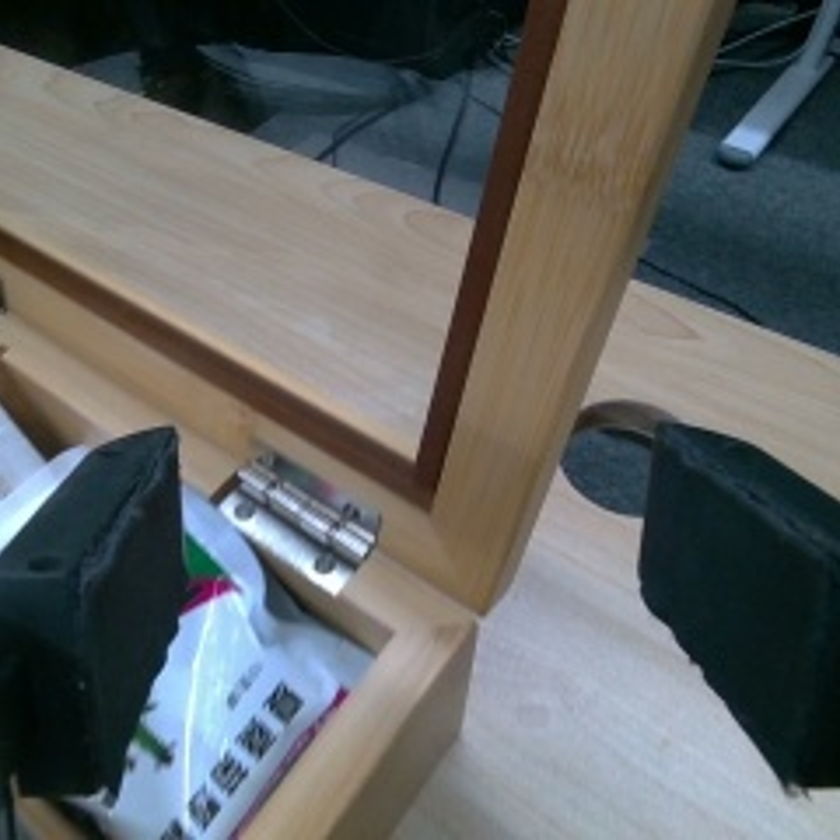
1. Is the hinge at (302, 516) more than 30 mm in width? Return JSON.
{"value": false}
